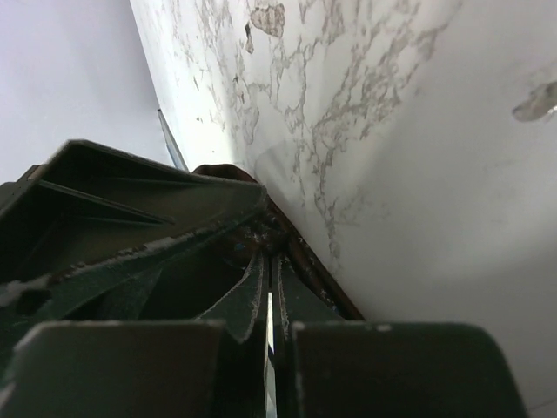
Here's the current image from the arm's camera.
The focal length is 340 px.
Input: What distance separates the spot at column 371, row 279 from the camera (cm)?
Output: 10.0 centimetres
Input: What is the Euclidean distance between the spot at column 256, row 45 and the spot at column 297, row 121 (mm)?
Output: 35 millimetres
